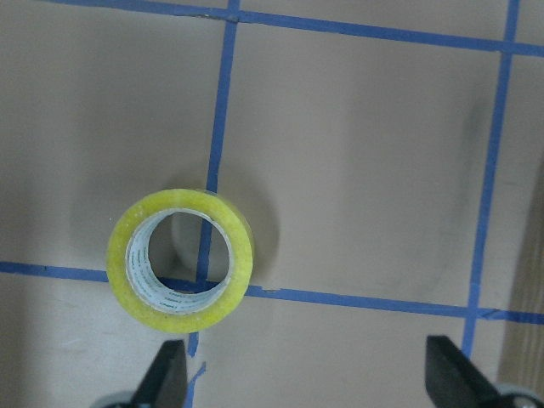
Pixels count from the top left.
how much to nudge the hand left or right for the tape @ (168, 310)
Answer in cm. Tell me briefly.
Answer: Best guess: 9.4 cm left.
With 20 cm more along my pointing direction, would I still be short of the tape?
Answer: No
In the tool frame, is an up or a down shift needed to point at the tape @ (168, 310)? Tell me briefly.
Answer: Move the gripper down.
